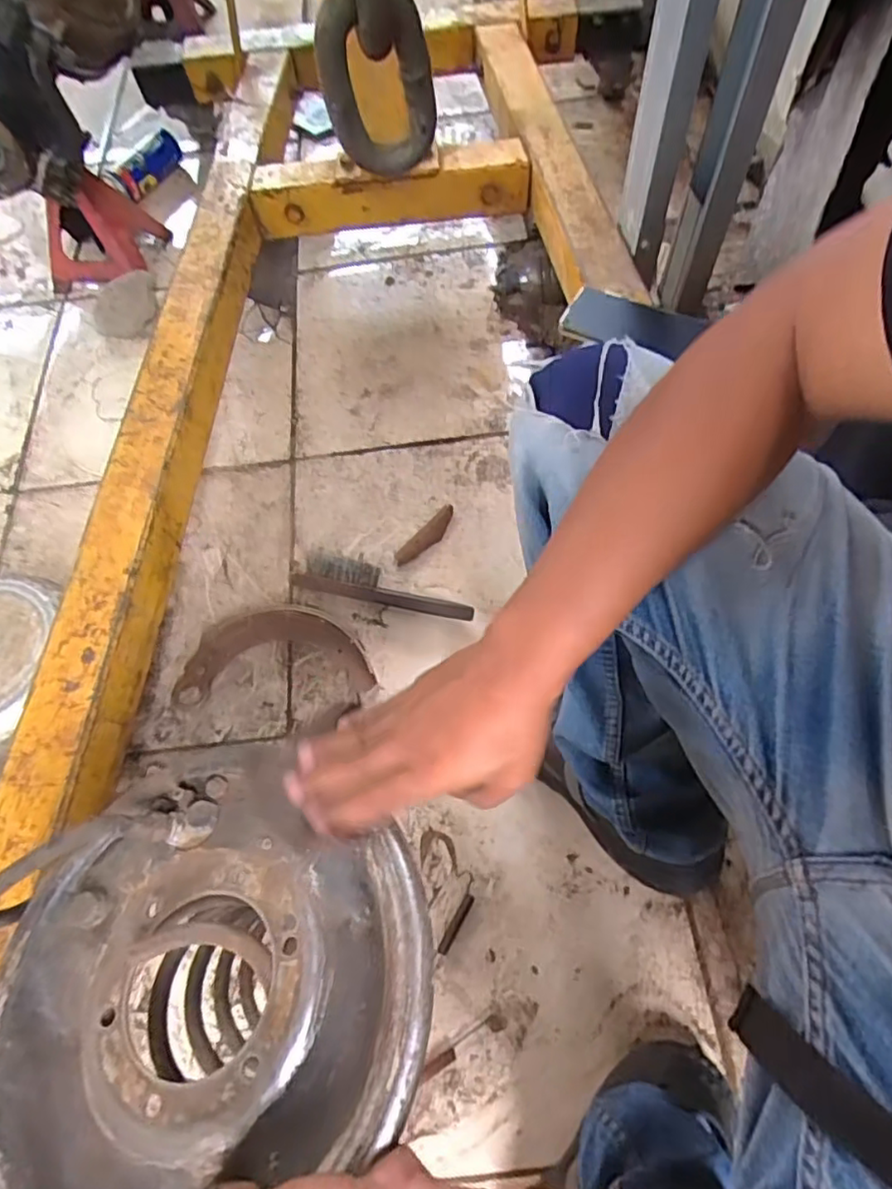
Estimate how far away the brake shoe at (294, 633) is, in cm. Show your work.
Edges: (172, 690), (376, 677)
Physical size across the view ≈ 24.7 cm
Apparent size = √((376 − 172)² + (690 − 677)²) = 204 px
Focal length ≈ 630 px
Depth = focal length × physical size ÷ apparent size = 630 × 24.7 ÷ 204 = 76.3 cm
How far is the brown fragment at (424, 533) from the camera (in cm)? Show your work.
Edges: (395, 565), (453, 509)
Physical size across the view ≈ 10.9 cm
Apparent size = √((453 − 395)² + (565 − 509)²) = 81 px
Depth = focal length × physical size ÷ apparent size = 630 × 10.9 ÷ 81 = 84.8 cm
